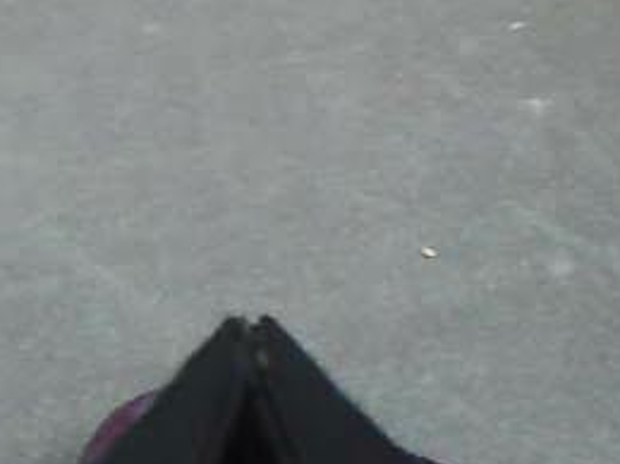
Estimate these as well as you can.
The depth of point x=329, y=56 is 39.5 cm.
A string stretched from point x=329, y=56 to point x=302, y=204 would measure 8.6 cm.
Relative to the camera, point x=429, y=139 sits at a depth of 35.2 cm.
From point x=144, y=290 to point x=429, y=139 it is 10.8 cm.
